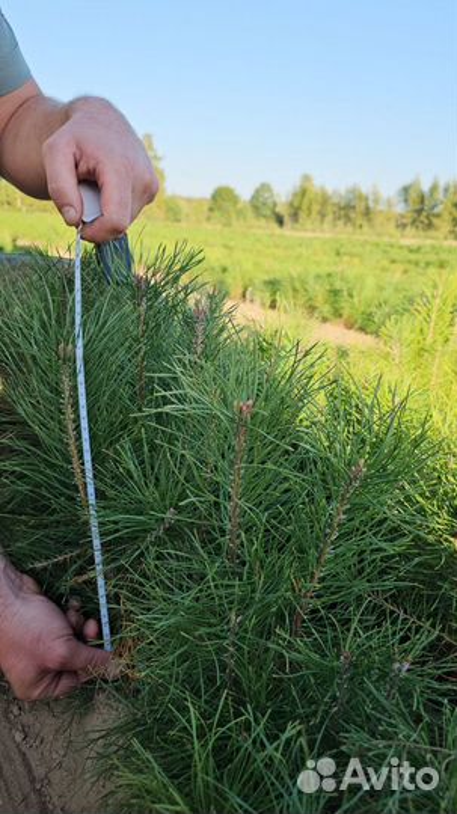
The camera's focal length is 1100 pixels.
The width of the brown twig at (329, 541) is 0.7 centimeters.
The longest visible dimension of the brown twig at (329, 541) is 11.5 centimeters.
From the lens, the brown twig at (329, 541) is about 70.7 centimeters away.
